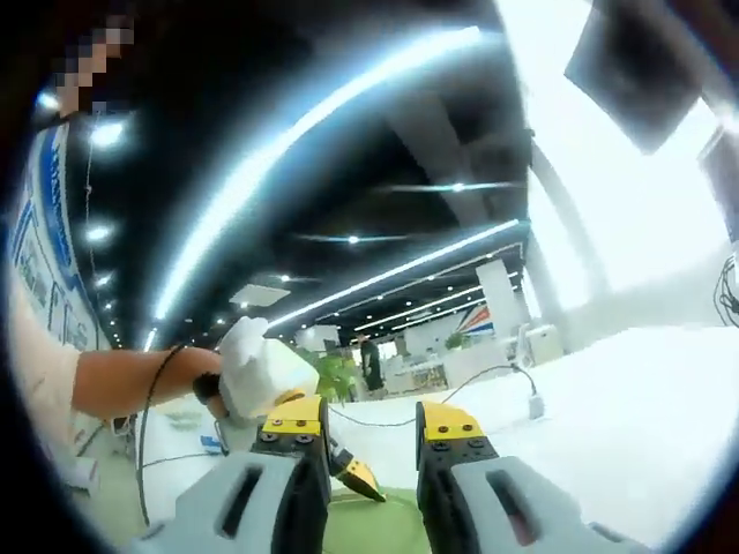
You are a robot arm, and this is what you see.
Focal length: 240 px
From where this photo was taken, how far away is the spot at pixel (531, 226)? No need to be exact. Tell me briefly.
From the lens, the spot at pixel (531, 226) is about 377 centimetres away.

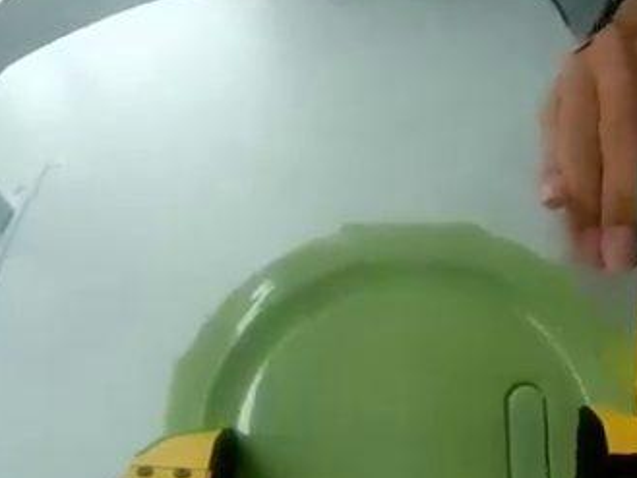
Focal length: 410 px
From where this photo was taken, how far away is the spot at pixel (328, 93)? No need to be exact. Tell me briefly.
From the lens, the spot at pixel (328, 93) is about 33 centimetres away.

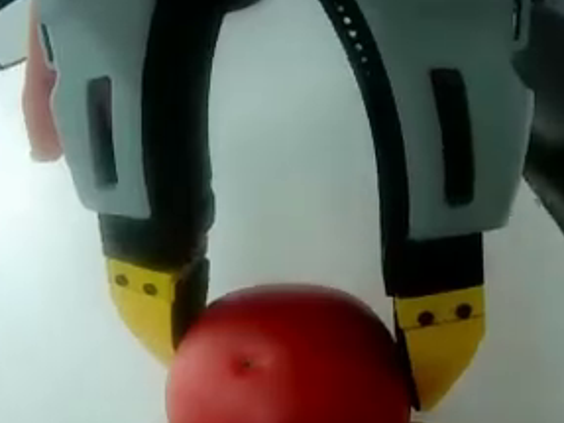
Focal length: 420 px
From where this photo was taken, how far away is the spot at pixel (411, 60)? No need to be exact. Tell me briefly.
From the lens, the spot at pixel (411, 60) is about 7 centimetres away.

